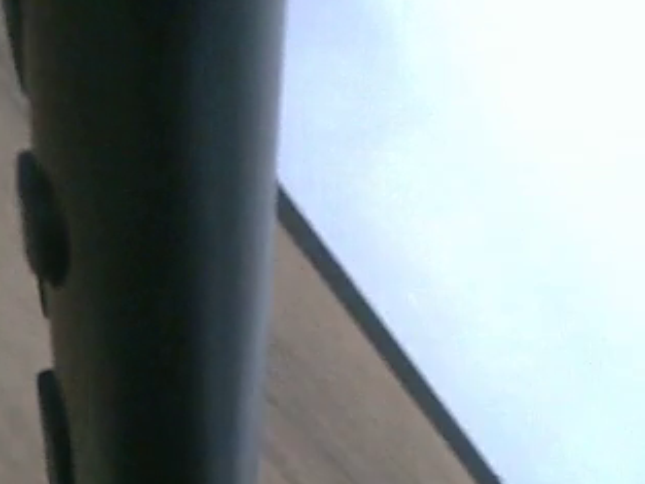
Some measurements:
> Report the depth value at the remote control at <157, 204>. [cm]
I'd say 4.8 centimeters.
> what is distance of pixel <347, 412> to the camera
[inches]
The depth is 15.2 inches.
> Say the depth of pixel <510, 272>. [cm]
The depth is 42.0 centimeters.
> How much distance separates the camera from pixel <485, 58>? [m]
Close to 0.375 meters.
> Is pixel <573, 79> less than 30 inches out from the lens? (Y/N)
Y.
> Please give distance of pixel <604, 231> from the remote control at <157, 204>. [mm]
Looks like 368 millimeters.
